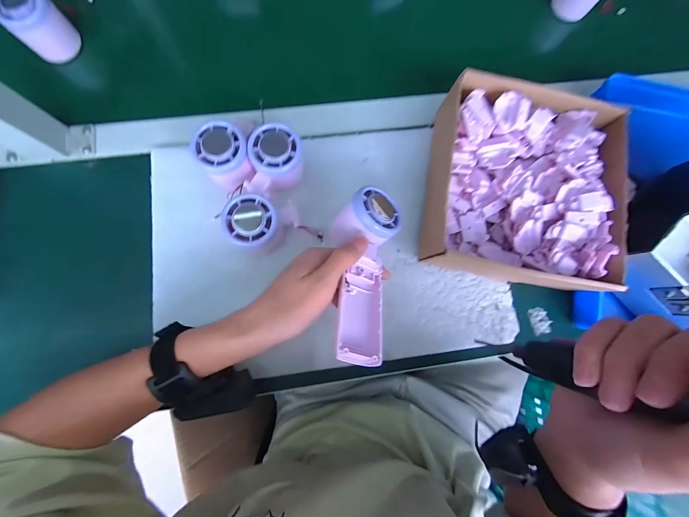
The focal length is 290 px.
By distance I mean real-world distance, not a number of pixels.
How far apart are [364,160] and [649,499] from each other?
1.806 ft

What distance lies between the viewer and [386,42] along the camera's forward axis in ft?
1.835

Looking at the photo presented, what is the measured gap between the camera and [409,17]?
53.4 centimetres

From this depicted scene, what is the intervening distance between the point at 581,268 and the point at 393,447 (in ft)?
1.058

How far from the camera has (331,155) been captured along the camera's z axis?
1.206 feet

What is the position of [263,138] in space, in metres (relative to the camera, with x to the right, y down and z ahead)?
(-0.083, -0.123, 0.302)

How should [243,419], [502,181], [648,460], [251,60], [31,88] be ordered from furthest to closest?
[251,60]
[243,419]
[31,88]
[502,181]
[648,460]

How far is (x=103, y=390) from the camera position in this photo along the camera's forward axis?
0.815 ft

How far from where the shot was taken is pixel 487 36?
50.2cm

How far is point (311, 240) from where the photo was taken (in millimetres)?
340

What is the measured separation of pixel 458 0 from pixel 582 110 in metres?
0.332

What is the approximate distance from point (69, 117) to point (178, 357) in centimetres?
34.6

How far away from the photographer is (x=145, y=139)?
1.196 feet

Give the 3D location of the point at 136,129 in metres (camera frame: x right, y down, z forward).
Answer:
(-0.255, -0.158, 0.361)

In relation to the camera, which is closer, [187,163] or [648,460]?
[648,460]

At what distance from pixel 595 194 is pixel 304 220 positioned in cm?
30.8

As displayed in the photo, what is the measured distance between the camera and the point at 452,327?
341mm

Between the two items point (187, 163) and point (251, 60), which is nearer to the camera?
point (187, 163)

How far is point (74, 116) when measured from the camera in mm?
361

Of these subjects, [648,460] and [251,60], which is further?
[251,60]

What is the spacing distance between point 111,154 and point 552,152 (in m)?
0.521

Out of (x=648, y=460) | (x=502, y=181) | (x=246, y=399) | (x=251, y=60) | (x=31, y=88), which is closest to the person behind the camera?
(x=648, y=460)

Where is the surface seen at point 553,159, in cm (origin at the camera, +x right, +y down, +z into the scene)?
(22.8, -10.8, 32.0)
